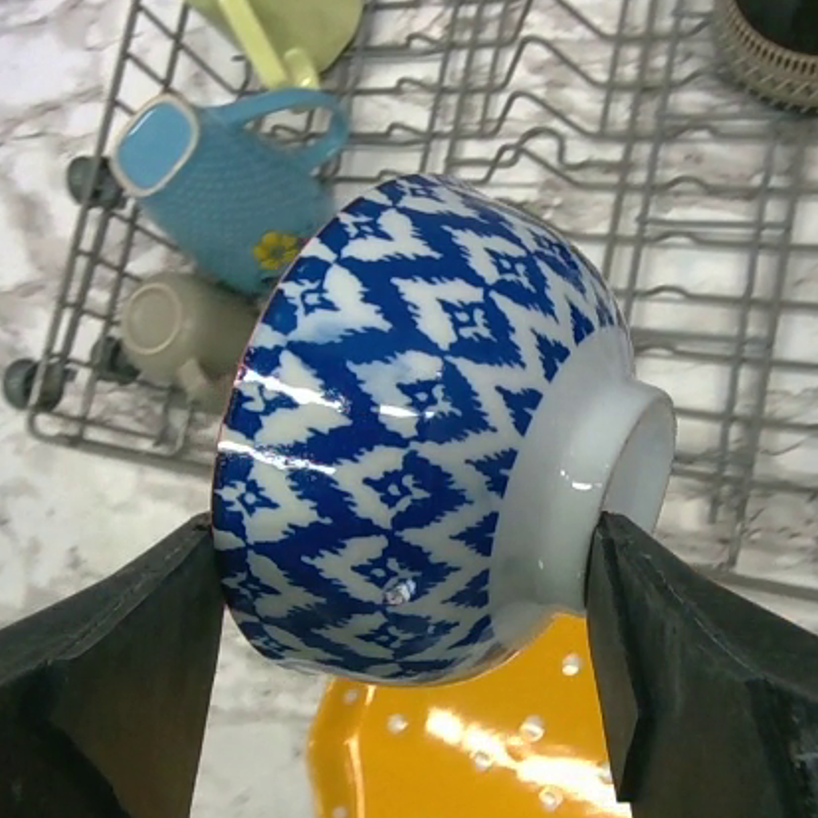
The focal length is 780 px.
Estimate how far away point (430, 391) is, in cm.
12.2
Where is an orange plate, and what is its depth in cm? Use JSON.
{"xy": [468, 793], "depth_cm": 34.3}
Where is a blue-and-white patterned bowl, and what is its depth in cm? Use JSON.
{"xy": [436, 418], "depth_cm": 12.2}
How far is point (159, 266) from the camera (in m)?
0.512
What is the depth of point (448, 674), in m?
0.147
